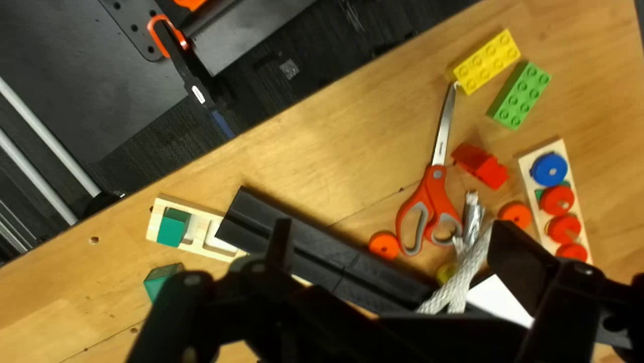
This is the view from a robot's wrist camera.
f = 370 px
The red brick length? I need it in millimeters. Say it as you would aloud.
Sixty-six millimetres
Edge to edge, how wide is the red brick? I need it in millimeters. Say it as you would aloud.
Twenty-seven millimetres
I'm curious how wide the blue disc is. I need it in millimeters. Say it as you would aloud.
Thirty-nine millimetres
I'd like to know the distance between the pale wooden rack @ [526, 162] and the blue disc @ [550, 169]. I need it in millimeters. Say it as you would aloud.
Twenty-six millimetres
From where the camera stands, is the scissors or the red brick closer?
The red brick
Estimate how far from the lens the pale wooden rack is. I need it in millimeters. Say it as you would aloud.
Four hundred twenty-two millimetres
